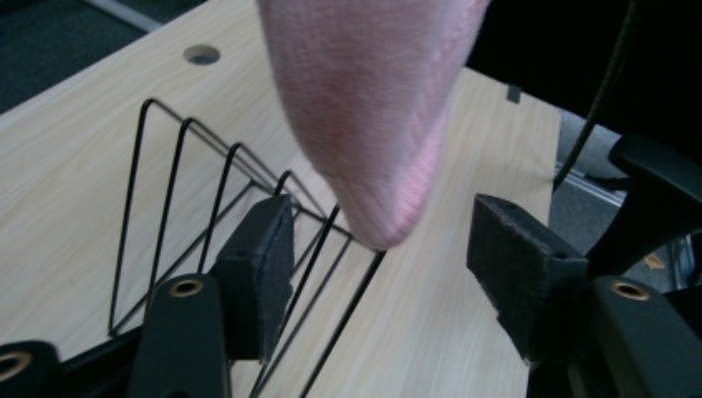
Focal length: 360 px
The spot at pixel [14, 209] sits 33.3 cm from the camera.
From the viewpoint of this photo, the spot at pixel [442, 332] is 34.3 cm away.
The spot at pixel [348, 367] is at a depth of 30.9 cm.
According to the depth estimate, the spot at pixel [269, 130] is 45.0 cm from the camera.
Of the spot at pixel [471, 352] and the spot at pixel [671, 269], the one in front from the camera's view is the spot at pixel [471, 352].
